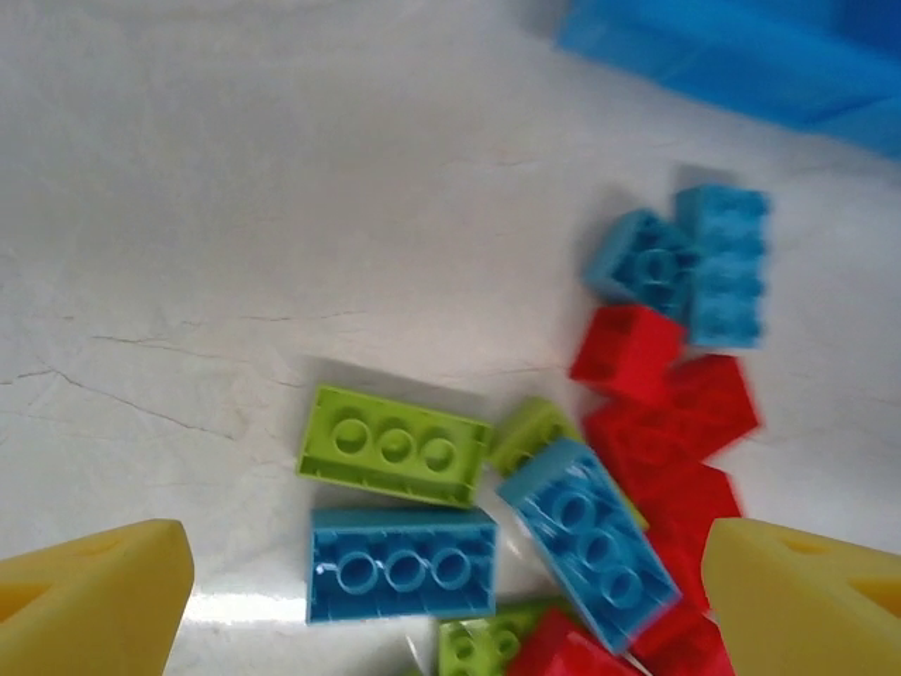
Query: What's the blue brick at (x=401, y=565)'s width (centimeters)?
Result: 3
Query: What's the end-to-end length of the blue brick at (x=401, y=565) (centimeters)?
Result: 6
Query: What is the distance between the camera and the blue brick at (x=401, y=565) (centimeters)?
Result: 19
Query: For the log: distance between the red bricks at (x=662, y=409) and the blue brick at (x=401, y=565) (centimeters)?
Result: 11
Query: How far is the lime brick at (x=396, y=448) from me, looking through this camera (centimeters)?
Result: 20
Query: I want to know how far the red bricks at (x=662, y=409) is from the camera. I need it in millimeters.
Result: 209
